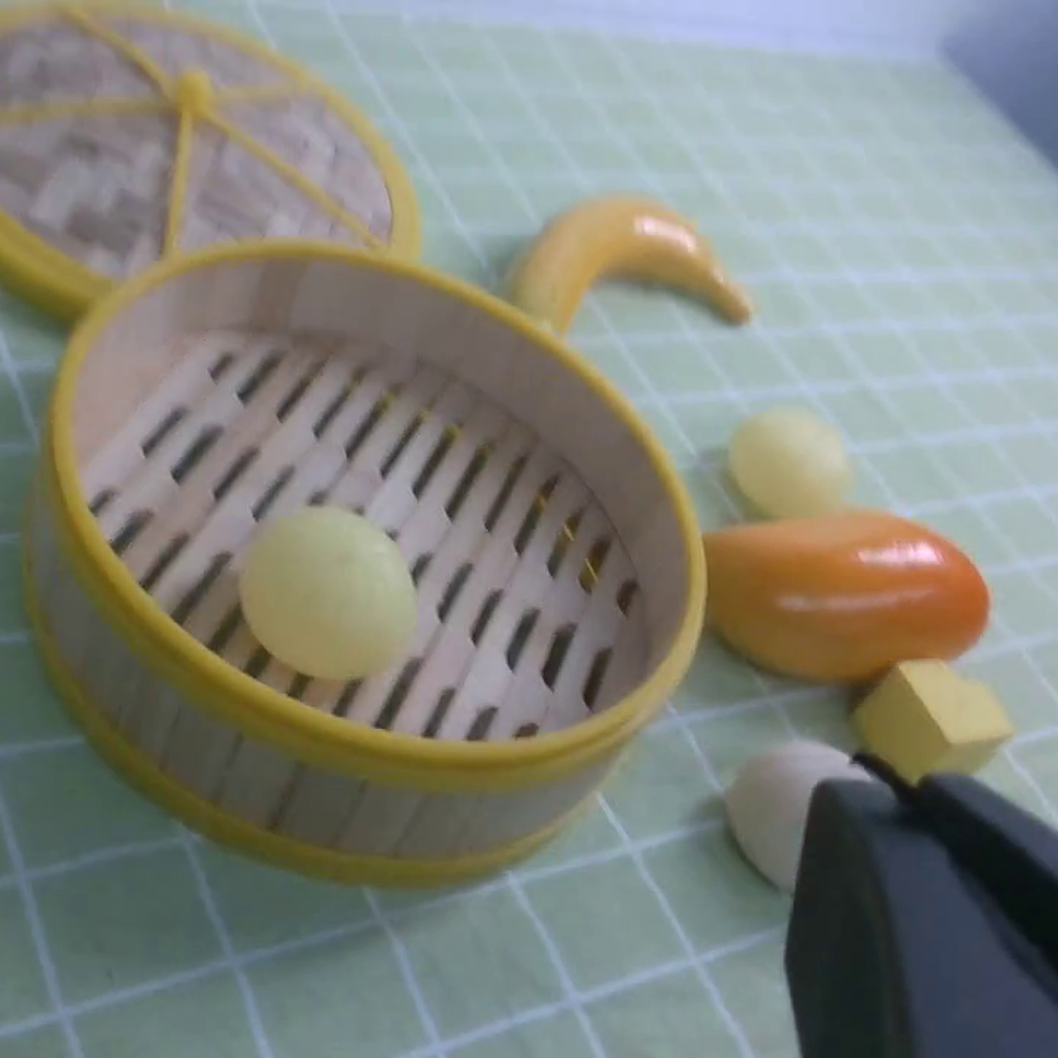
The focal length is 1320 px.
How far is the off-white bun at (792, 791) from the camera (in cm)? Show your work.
Physical size ≈ 4.9 cm
Edge pixels: (747, 857), (825, 745)
Apparent size = √((825 − 747)² + (857 − 745)²) = 136 px
Distance = focal length × physical size ÷ apparent size = 1320 × 4.9 ÷ 136 = 47.6 cm
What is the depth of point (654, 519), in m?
0.473
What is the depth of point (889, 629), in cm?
50.2
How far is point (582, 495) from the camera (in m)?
0.501
